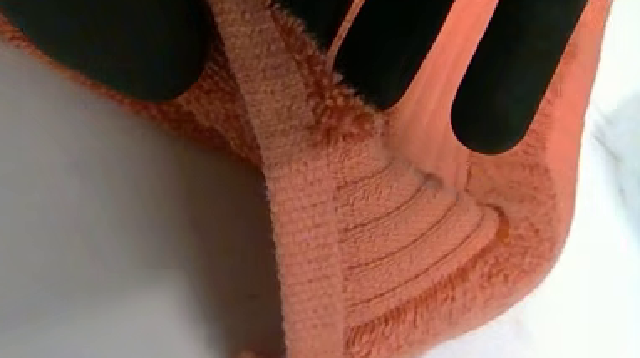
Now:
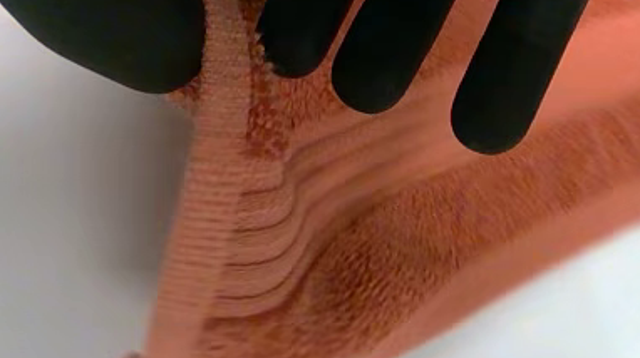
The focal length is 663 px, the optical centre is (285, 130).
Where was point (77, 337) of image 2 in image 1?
out of view
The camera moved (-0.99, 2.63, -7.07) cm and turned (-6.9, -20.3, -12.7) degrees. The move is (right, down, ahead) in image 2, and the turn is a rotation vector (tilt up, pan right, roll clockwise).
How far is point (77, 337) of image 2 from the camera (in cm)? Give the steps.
Same point in image 1: out of view, so can't triangulate
Depth by eye ≈ 16.6 cm
